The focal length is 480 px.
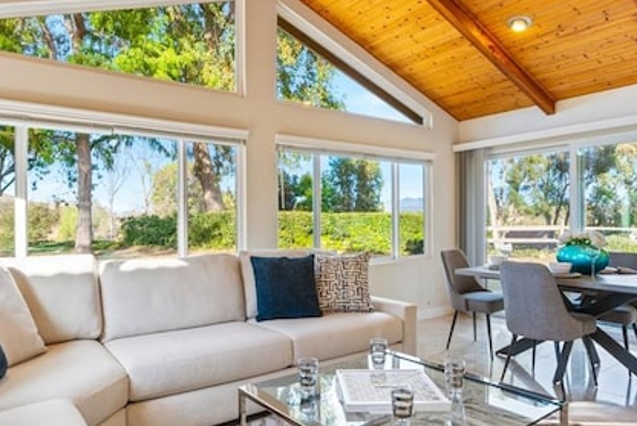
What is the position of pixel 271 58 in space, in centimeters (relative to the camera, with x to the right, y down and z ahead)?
(-44, -144, 442)

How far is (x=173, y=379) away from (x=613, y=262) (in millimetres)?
3617

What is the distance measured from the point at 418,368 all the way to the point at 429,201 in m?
3.62

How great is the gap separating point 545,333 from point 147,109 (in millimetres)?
3270

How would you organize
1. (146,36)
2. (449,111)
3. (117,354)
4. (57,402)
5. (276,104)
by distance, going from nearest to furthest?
(57,402), (117,354), (146,36), (276,104), (449,111)

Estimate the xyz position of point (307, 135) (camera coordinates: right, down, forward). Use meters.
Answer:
(-0.11, -0.75, 4.61)

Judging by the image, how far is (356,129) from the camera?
5.03 metres

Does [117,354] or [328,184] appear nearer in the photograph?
[117,354]

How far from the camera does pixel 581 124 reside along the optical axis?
4741 millimetres

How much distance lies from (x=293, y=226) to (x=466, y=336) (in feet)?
6.58

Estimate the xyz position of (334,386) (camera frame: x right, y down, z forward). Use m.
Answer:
(0.07, 0.77, 2.12)

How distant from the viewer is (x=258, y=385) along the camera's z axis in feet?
7.04

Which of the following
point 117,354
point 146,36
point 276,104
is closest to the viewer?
point 117,354

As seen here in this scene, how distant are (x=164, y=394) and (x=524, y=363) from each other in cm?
284

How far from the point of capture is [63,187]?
3.38 metres

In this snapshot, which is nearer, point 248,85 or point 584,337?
point 584,337

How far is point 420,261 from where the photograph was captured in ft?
18.4

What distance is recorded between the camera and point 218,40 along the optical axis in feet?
13.6

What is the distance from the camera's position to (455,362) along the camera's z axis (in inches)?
81.8

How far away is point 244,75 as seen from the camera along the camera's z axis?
424cm

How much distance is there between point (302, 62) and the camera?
4.77 m

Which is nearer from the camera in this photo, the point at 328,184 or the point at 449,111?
the point at 328,184

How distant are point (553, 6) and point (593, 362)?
9.09ft
